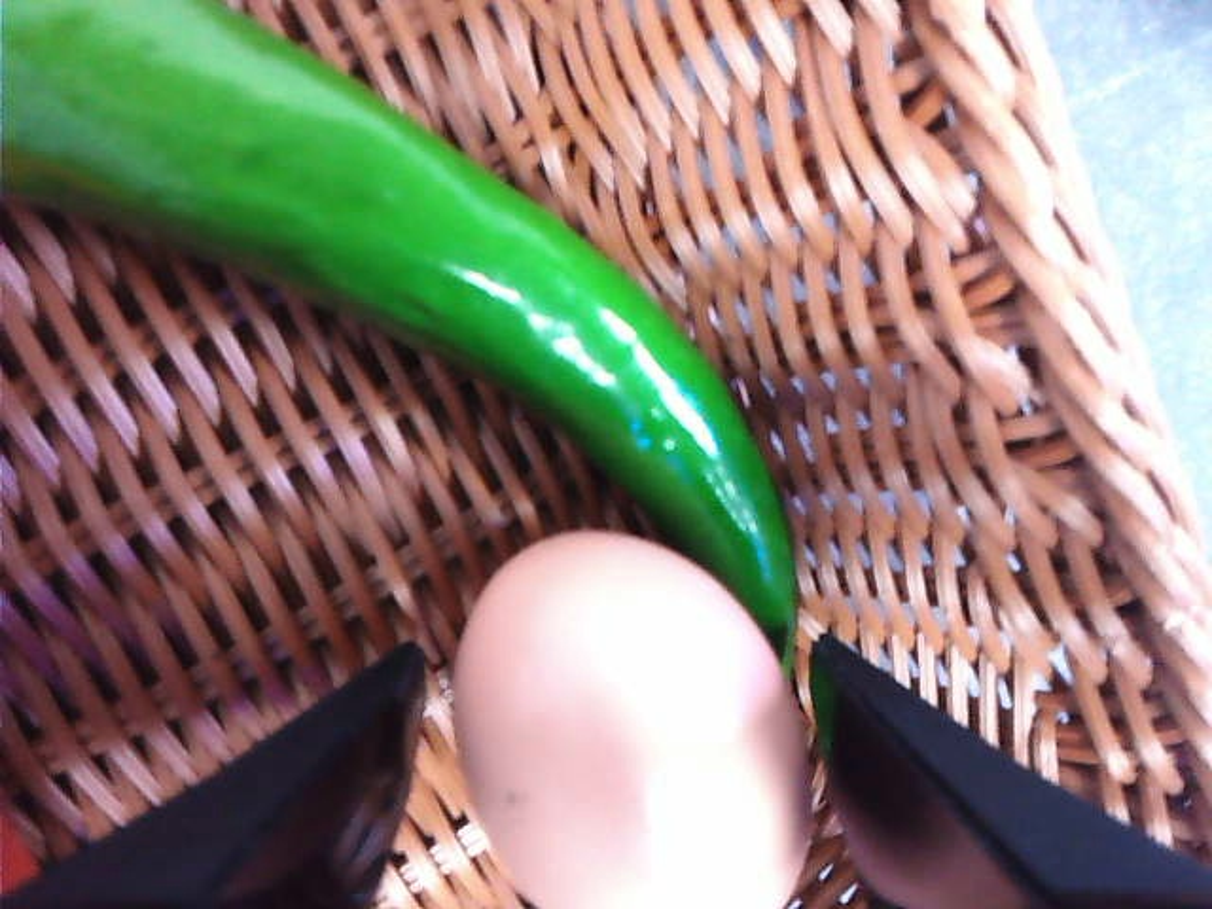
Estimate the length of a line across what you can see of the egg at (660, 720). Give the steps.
Real size ≈ 4.3 cm
Opposite edges: (455, 720), (802, 720)
Apparent size = 802 - 455 = 347 px
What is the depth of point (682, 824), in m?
0.097
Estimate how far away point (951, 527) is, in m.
0.117
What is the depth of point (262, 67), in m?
0.086
